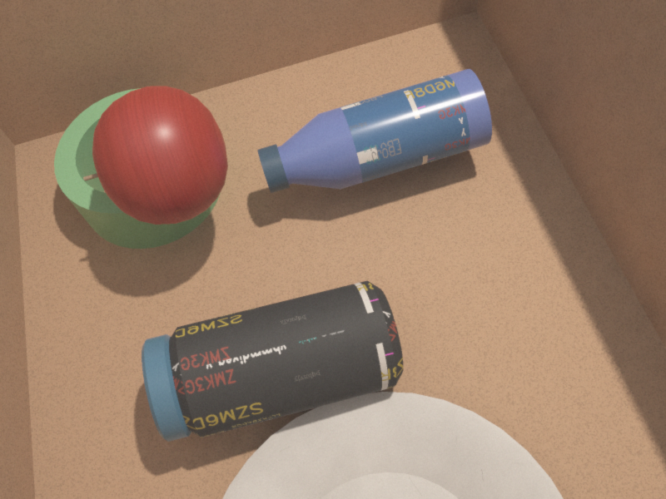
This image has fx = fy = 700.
(1) Depth reading at the point at (62, 113)? Answer in centimeters.
Solution: Maybe 54.0 centimetres.
(2) Checking: how far is the jar at (271, 361) from my camera right now? Answer in centimeters.
Solution: About 37.0 centimetres from the camera.
(3) From where this photo was taken, how far away is the bottle at (383, 135)? Answer in centimeters.
Solution: Maybe 43.7 centimetres.
(4) Report the depth value at the point at (127, 138). Answer in centimeters.
Solution: It's about 37.9 centimetres away.
(5) What depth does the camera see the point at (536, 455) at? Answer in centimeters.
Solution: The point at (536, 455) sits about 39.7 centimetres away.
(6) Estimate depth: the point at (136, 235). Answer in centimeters.
Solution: I'd say 47.7 centimetres.
